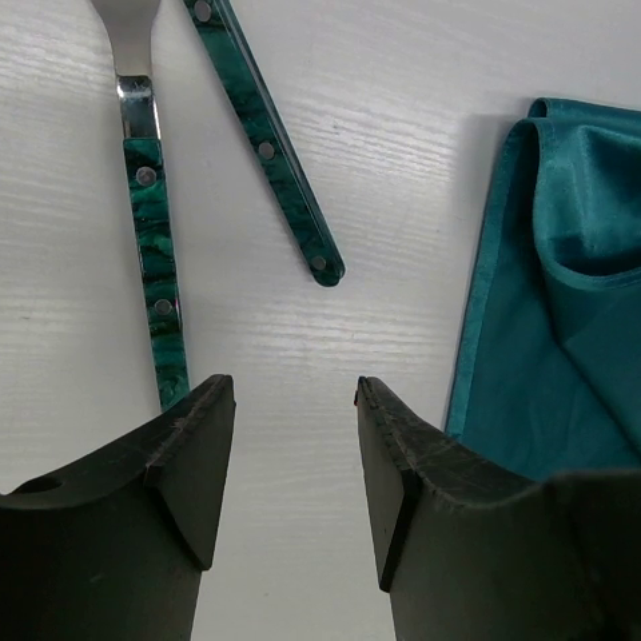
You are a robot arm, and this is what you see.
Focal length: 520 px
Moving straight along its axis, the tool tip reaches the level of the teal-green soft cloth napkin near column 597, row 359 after 80 mm.
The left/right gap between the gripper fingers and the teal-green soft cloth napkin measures 158 mm to the right.
